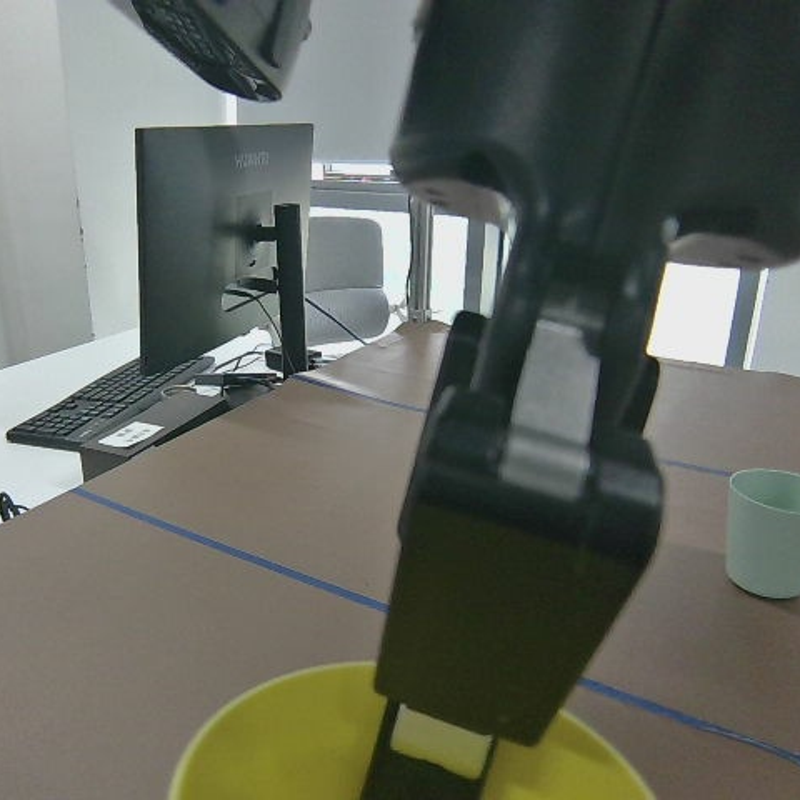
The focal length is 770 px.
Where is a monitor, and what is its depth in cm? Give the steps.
Pixel: (212, 184)
Endpoints: (223, 127), (229, 339)
Span in the image = √((229 - 223)² + (339 - 127)²) = 212 px
Physical span ≈ 31.3 cm
Depth = focal length × physical span / span in the image = 770 × 31.3 / 212 = 113.7 cm
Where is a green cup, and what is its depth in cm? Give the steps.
Pixel: (782, 512)
Endpoints: (776, 598), (787, 472)
Span in the image = √((787 - 776)² + (598 - 472)²) = 126 px
Physical span ≈ 10.1 cm
Depth = focal length × physical span / span in the image = 770 × 10.1 / 126 = 61.7 cm
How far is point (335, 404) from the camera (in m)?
1.019
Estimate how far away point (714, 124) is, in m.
0.114
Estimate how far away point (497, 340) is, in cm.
11.9
